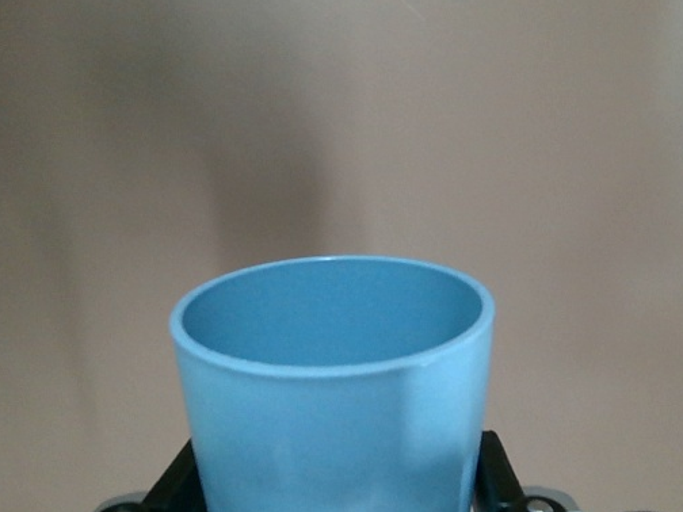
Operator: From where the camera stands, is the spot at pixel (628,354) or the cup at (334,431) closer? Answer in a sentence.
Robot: The closer one is the cup at (334,431).
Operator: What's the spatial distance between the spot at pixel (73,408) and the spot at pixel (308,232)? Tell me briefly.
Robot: Best guess: 179 mm.
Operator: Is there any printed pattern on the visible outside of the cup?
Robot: No, the visible outside of the cup is plain, with no printed pattern.
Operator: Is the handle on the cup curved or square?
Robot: No handle can be seen on the cup, only smooth sides.
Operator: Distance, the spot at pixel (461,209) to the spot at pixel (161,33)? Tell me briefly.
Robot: roughly 209 mm
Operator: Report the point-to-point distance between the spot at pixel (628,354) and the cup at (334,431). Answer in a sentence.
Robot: That's roughly 330 mm.
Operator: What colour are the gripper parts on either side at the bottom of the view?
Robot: The gripper parts are mostly black.
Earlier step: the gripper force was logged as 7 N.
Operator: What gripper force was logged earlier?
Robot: 7 N
